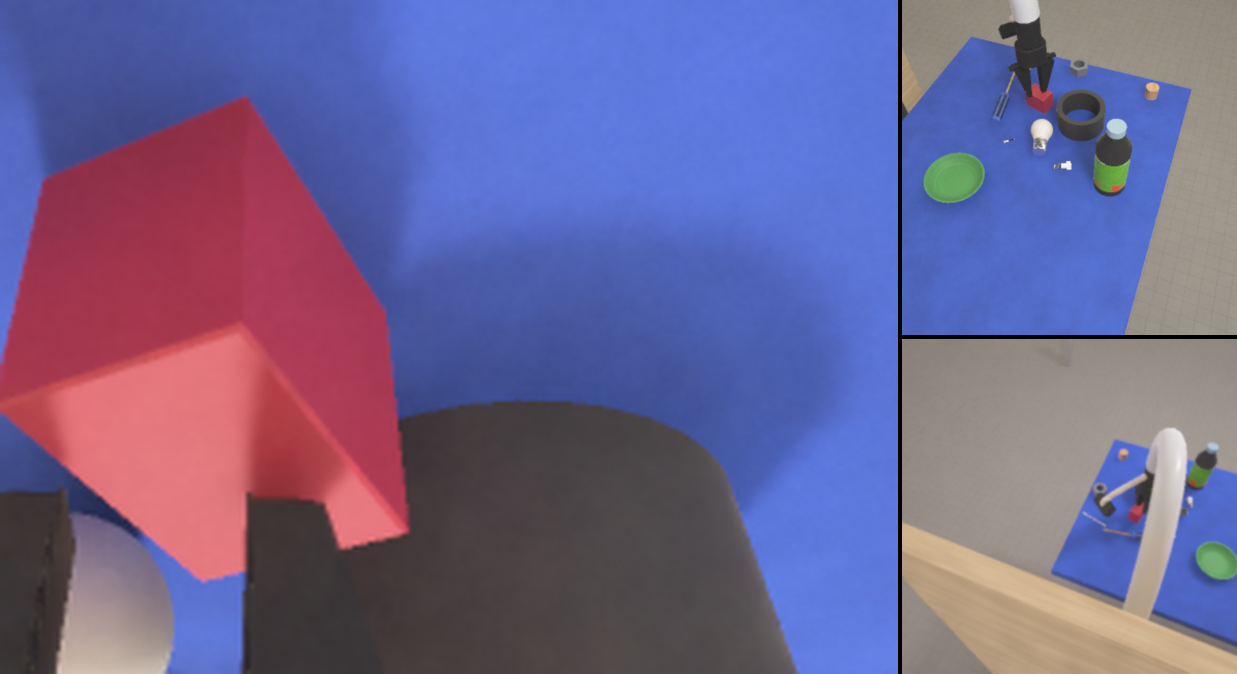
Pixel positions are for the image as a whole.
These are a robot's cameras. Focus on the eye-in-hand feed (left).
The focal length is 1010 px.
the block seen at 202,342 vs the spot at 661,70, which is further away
the spot at 661,70

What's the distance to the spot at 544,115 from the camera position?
around 13.4 centimetres

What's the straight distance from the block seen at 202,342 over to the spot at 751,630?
around 11.1 centimetres

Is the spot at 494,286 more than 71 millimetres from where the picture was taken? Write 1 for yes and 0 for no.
1

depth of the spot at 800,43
around 13.1 centimetres

